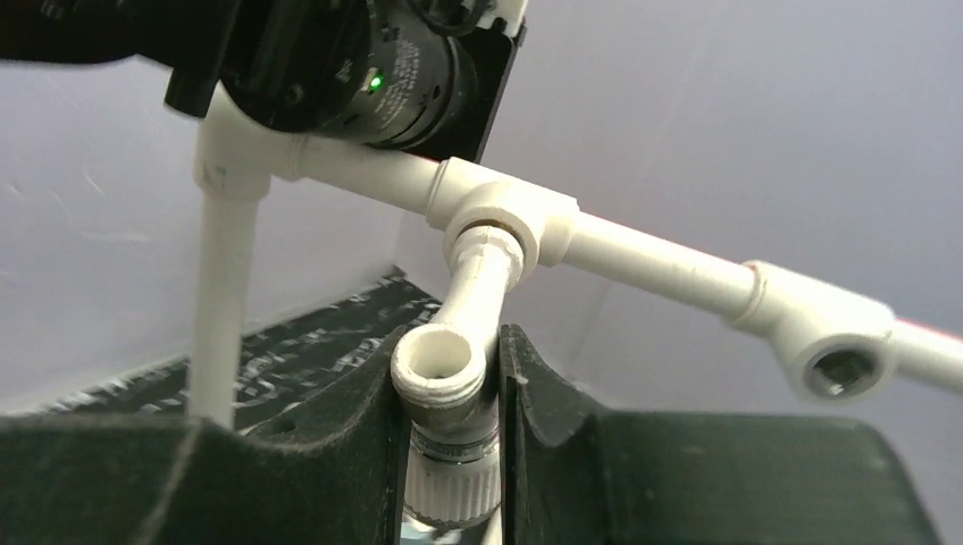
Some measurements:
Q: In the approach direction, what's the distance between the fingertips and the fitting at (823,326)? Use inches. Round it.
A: 1 in
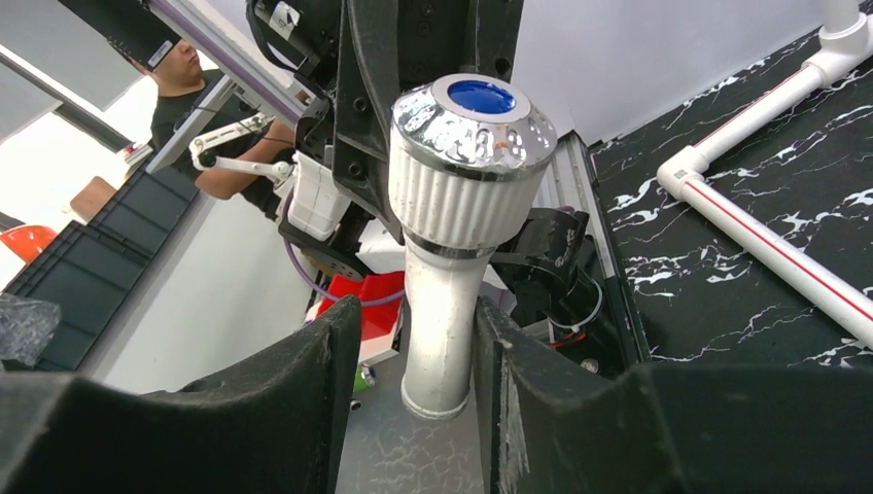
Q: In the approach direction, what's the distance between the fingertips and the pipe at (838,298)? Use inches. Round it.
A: 4 in
